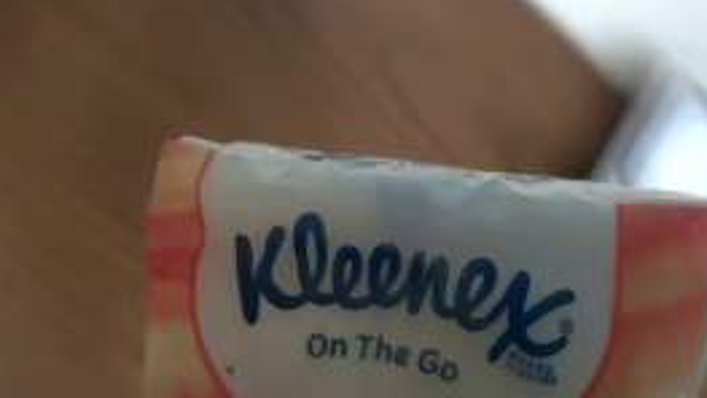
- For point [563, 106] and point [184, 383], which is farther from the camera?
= point [563, 106]
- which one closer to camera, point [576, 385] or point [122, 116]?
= point [576, 385]
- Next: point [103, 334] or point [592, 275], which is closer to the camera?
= point [592, 275]
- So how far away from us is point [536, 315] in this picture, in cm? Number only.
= 7.2
